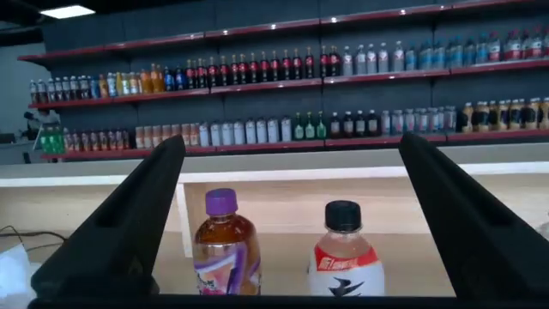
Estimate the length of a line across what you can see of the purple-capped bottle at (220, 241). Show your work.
True size ≈ 5.3 cm
Edge pixels: (193, 243), (257, 240)
Apparent size = √((257 - 193)² + (243 - 240)²) = 64 px
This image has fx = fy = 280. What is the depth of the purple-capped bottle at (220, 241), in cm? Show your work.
Distance from the camera = focal length · true size / apparent size = 280 · 5.3 / 64 = 23.2 cm
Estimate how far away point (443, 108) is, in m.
1.788
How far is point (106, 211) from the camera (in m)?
0.078
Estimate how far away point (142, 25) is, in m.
2.147
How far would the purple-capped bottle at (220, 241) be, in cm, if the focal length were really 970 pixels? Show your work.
Distance from the camera = focal length · true size / apparent size = 970 · 5.3 / 64 = 80.3 cm
